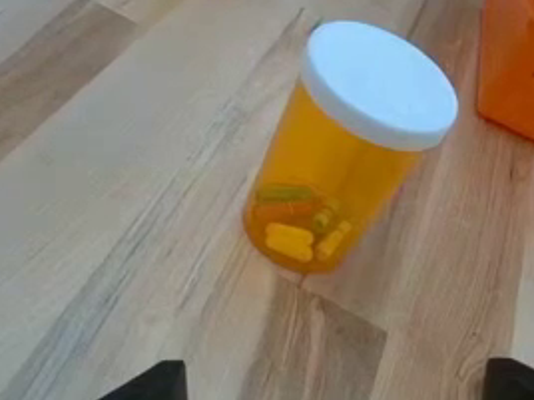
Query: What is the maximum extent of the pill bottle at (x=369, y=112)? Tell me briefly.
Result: Maybe 0.076 meters.
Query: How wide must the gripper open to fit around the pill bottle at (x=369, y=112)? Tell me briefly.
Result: Around 0.039 meters across.
